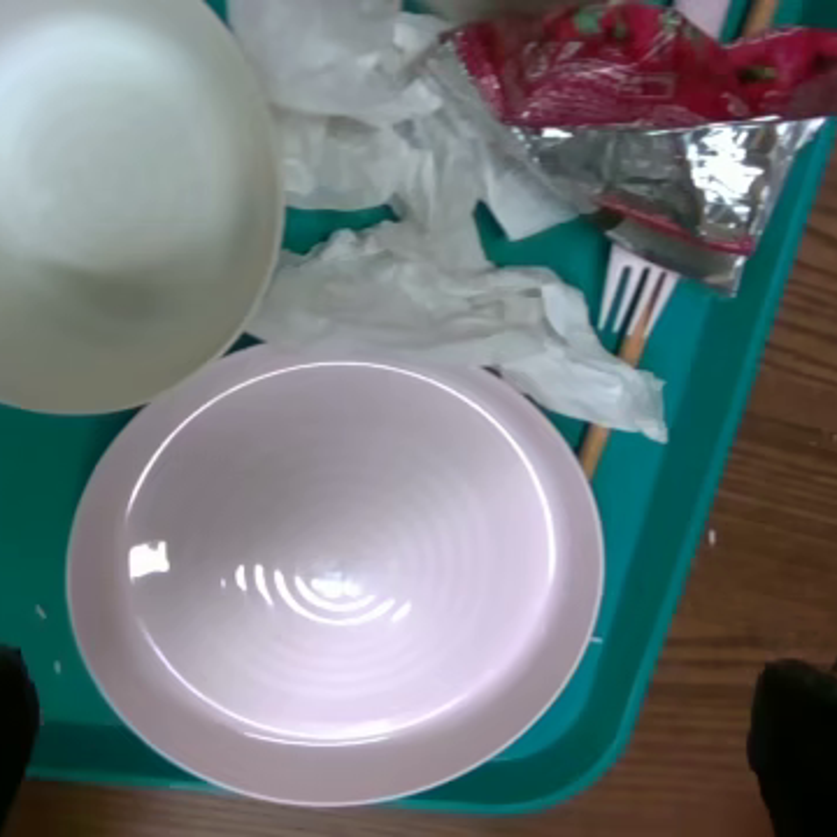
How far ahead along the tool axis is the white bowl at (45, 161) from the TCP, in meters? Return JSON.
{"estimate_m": 0.168}
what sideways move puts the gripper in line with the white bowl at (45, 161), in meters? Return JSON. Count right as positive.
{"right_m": -0.105}
